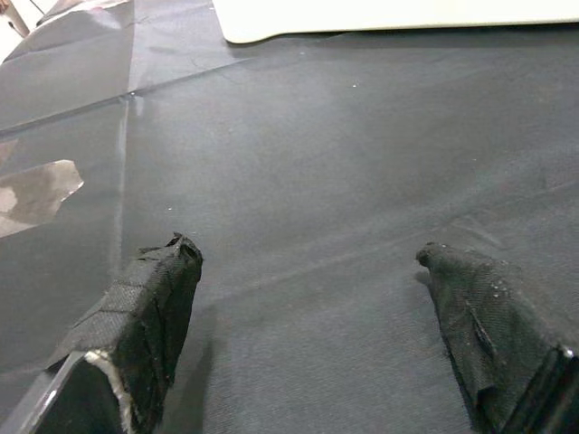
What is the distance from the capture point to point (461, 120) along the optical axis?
6.90 inches

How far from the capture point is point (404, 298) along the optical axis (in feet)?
0.374

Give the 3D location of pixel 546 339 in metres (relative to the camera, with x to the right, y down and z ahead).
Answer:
(0.041, 0.020, 0.060)

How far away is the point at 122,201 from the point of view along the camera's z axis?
17.5 cm

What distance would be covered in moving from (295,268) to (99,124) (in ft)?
0.630

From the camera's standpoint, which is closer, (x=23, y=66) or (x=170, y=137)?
(x=170, y=137)

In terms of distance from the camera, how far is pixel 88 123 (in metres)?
0.249

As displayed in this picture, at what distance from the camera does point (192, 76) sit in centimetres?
27.5

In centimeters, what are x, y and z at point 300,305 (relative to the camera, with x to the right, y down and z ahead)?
(0.2, 2.8, 11.8)

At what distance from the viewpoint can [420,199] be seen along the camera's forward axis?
14.3cm

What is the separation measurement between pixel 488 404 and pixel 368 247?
0.213 ft

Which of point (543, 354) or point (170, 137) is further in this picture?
point (170, 137)

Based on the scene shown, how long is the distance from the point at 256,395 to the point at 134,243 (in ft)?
0.274

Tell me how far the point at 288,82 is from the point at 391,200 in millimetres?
131

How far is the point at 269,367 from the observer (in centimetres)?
10.5

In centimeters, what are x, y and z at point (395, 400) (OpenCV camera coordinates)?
(2.6, 4.6, 9.4)

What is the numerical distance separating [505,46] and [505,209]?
145mm

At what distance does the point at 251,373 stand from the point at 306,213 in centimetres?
6.5

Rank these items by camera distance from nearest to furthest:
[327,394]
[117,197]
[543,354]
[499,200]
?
[543,354]
[327,394]
[499,200]
[117,197]

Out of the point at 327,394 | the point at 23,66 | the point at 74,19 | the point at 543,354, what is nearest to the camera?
the point at 543,354

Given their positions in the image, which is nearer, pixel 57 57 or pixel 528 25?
pixel 528 25

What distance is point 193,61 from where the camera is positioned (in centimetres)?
29.9

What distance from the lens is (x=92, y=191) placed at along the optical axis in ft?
0.611
